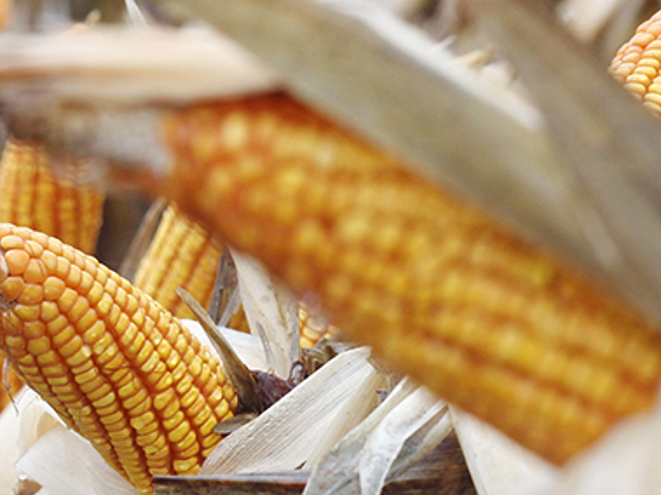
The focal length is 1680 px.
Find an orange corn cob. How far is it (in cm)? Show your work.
Position in the image: (419, 264)
Endpoints: (163, 128), (654, 389)
Size in the image = √((654 − 163)² + (389 − 128)²) = 556 px
True size ≈ 13.5 cm
Depth = focal length × true size ÷ size in the image = 1680 × 13.5 ÷ 556 = 40.8 cm
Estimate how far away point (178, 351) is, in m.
0.554
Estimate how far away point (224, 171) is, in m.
0.406
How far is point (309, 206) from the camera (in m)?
0.406
